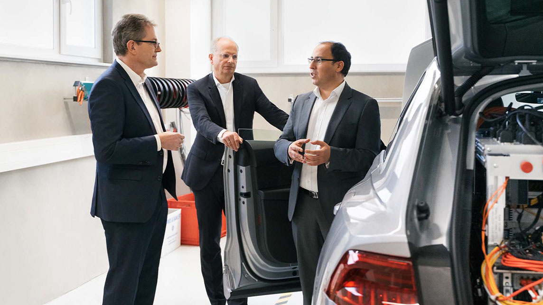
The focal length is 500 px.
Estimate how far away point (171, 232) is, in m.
4.00
